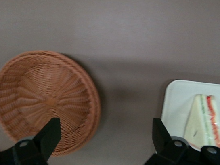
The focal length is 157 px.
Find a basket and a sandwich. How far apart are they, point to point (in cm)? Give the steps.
Basket: at (45, 100), depth ~ 45.1 cm
Sandwich: at (203, 120), depth ~ 38.9 cm
Offset in the image plane ~ 42.4 cm
Depth offset = 45.1 - 38.9 = 6.2 cm
Distance = sqrt(offset in the image plane**2 + depth offset**2) = sqrt(42.4**2 + 6.2**2) = 42.9 cm
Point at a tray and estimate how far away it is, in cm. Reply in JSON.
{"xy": [179, 100], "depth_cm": 43.4}
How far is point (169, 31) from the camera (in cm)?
40.9
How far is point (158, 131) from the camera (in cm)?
12.2
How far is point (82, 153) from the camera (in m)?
0.484
